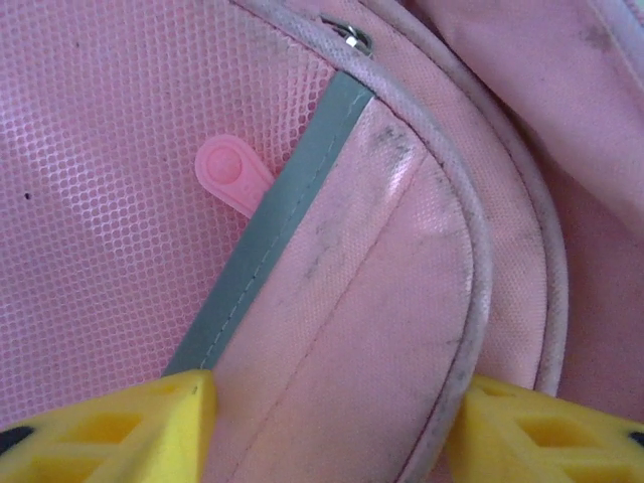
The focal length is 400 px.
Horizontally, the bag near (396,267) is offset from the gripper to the right.
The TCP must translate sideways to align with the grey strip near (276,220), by 1 centimetre left.
